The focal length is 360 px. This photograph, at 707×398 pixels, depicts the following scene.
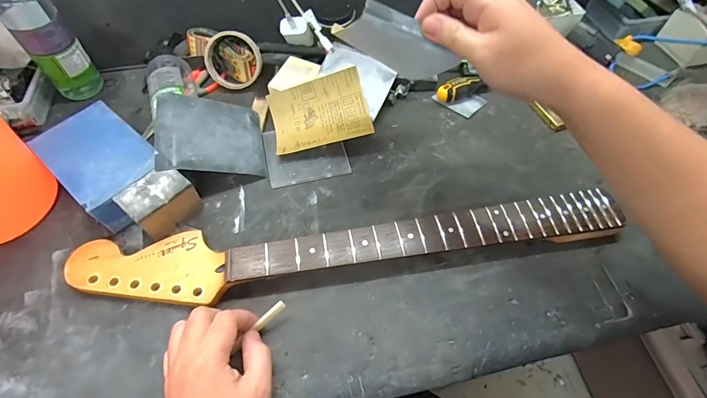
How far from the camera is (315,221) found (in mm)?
457

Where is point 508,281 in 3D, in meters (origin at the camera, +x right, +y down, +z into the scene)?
(0.181, 0.096, 0.416)

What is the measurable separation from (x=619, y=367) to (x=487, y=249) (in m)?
0.89

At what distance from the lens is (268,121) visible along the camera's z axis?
1.796ft

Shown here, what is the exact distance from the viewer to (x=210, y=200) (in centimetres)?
47.5

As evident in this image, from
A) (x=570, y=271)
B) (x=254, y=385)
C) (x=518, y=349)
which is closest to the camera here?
(x=254, y=385)

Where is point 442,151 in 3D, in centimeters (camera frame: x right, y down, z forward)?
(13.0, -6.9, 52.3)

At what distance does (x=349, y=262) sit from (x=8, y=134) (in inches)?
16.56

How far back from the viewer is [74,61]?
1.741ft

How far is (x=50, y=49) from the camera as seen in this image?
0.50 meters

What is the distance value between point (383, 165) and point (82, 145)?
390mm

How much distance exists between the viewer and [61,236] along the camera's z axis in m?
0.44

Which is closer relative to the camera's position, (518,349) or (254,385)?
(254,385)

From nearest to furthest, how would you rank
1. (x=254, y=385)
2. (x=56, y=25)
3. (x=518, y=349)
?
(x=254, y=385), (x=518, y=349), (x=56, y=25)

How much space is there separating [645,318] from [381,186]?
0.33 meters

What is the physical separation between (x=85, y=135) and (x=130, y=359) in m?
0.29

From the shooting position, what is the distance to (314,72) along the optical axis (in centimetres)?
55.5

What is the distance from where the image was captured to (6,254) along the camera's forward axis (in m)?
0.43

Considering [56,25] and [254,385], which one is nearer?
[254,385]

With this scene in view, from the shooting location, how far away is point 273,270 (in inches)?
15.50

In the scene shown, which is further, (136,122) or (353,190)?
(136,122)

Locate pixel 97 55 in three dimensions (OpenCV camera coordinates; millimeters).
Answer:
(-413, -232, 577)

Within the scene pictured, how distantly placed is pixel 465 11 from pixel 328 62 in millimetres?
279
